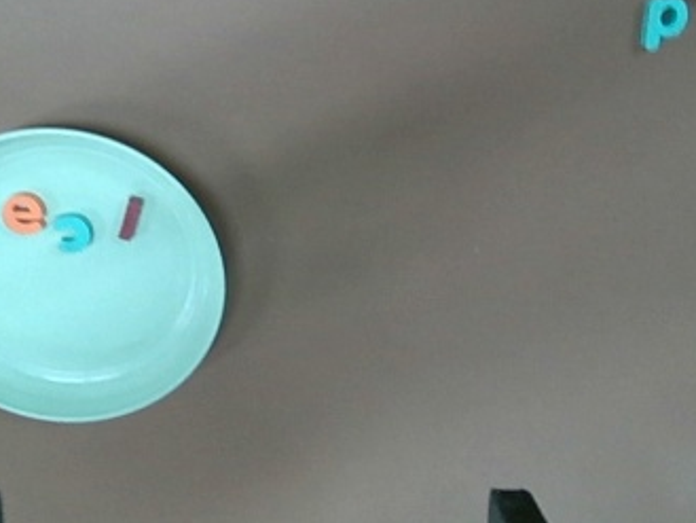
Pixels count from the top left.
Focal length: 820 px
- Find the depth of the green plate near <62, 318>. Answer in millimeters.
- 521 mm
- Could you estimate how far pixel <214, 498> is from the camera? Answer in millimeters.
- 598 mm
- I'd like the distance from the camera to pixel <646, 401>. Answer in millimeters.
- 609 mm
